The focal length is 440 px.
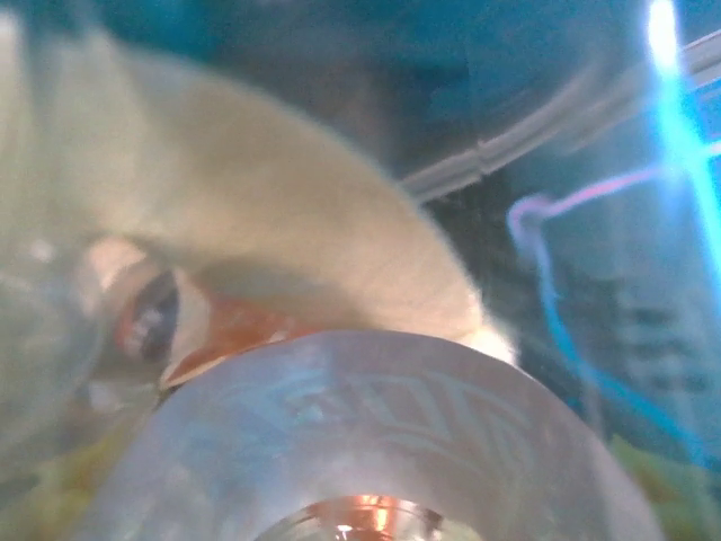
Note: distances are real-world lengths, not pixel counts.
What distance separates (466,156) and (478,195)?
0.183 feet

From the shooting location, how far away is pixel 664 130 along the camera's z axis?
42.7cm

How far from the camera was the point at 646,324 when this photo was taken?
1.628ft

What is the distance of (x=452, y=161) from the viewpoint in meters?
0.574

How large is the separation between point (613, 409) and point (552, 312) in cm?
14.3

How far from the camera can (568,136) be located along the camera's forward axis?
0.481m

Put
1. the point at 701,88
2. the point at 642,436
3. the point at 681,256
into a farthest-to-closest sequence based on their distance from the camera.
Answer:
the point at 642,436, the point at 681,256, the point at 701,88

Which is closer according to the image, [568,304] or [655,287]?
[655,287]

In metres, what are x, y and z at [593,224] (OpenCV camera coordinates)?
(0.266, -0.051, 0.499)

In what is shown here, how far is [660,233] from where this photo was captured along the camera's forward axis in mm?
459

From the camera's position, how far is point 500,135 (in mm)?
494

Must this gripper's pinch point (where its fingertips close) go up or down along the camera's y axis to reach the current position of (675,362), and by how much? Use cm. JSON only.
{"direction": "down", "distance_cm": 7.0}

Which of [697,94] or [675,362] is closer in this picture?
[697,94]

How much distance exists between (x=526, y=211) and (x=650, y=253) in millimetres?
141

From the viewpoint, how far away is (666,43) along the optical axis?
1.227 feet

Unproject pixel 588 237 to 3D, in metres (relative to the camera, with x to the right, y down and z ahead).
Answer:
(0.265, -0.038, 0.506)

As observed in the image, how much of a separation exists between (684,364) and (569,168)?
0.253 meters

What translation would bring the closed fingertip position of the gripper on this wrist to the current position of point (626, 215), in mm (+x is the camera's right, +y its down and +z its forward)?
(289, -93, 381)

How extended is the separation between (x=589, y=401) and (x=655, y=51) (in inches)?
16.23

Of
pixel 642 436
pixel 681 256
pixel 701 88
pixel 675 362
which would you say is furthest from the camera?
pixel 642 436

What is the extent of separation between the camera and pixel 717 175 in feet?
1.357

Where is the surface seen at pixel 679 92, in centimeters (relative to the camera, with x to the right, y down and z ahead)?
(30.0, -16.6, 40.8)

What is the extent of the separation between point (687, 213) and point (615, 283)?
0.104m

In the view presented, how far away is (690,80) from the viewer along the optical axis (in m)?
0.396

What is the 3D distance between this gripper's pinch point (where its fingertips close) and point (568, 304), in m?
0.524

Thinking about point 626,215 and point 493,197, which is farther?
point 493,197
